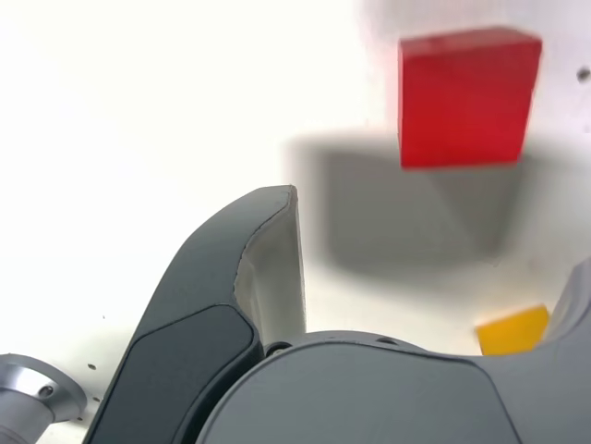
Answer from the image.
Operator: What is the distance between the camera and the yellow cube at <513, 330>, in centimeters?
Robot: 21.3 cm
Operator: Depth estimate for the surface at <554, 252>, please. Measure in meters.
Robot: 0.183 m
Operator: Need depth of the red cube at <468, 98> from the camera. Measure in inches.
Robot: 4.5 in
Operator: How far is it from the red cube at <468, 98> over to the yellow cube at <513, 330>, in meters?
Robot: 0.162 m
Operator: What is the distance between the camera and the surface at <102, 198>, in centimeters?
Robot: 22.5 cm
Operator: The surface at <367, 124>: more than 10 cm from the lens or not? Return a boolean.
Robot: true
